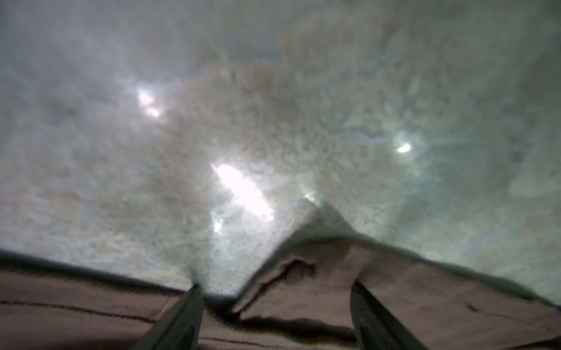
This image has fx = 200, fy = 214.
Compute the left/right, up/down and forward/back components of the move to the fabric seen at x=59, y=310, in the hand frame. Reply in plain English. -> The three-part move needed to put the fingertips on the fabric seen at x=59, y=310 is 0.098 meters to the left, 0.002 meters down and 0.005 meters back.
